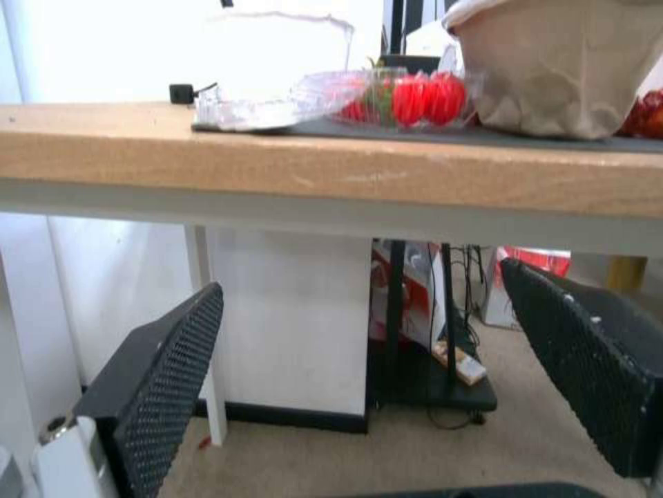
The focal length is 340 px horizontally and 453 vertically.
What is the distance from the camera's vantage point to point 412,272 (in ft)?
3.605

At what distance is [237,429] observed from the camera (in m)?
1.048

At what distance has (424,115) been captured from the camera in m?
0.239

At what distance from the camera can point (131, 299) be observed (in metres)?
0.993

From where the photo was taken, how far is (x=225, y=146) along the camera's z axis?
7.38 inches

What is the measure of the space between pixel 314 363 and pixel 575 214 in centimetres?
88.1

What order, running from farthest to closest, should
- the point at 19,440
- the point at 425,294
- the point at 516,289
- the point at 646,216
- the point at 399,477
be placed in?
the point at 425,294 > the point at 399,477 > the point at 19,440 > the point at 646,216 > the point at 516,289

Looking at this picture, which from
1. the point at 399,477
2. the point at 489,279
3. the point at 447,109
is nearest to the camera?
the point at 447,109

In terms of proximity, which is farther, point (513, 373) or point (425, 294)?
point (513, 373)

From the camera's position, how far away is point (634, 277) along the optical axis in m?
1.940

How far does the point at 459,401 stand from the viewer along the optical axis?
107.6cm

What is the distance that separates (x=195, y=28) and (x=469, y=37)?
752mm

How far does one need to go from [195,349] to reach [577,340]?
3.97 inches

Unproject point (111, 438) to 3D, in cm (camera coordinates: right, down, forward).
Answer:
(-4.3, 2.7, 6.5)

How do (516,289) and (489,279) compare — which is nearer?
(516,289)

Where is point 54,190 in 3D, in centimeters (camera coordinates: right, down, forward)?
(-19.2, -3.4, 22.9)

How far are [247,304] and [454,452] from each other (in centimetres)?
69.8

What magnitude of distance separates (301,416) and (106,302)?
2.101 ft

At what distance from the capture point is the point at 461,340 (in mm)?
1340

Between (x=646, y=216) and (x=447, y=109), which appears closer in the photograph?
(x=646, y=216)

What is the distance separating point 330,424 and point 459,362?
48.2 cm

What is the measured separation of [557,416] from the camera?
1.153m

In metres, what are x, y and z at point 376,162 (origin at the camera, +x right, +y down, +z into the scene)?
(0.023, -0.038, 0.183)
